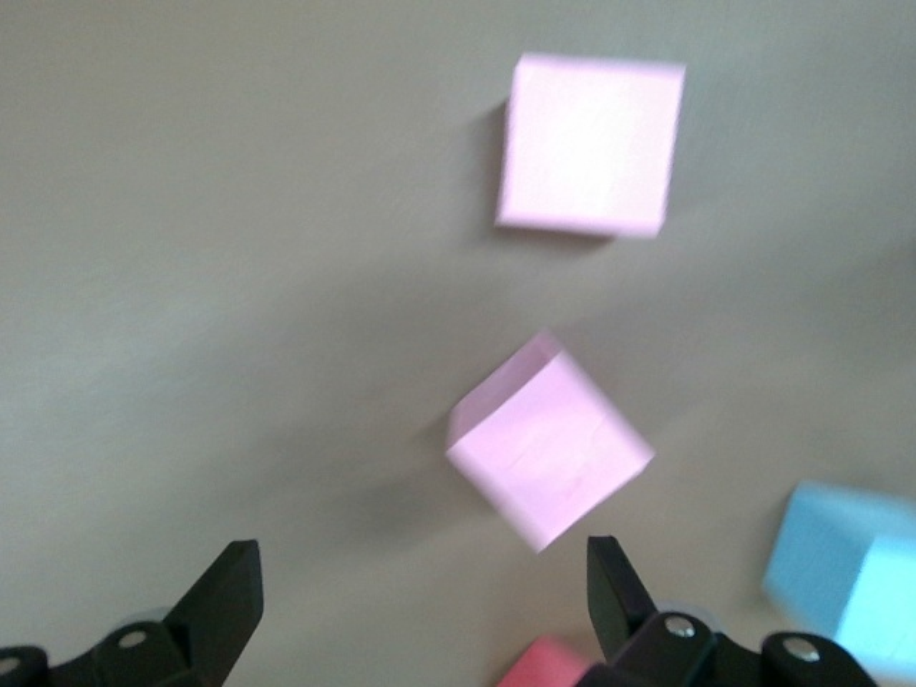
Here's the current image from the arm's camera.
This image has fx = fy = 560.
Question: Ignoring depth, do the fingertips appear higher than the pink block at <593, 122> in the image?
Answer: No.

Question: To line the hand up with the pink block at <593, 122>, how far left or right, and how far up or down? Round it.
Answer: Move 6 cm right and 14 cm up to align with the pink block at <593, 122>.

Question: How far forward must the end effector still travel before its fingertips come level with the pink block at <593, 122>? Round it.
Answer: Looks like 6 cm.

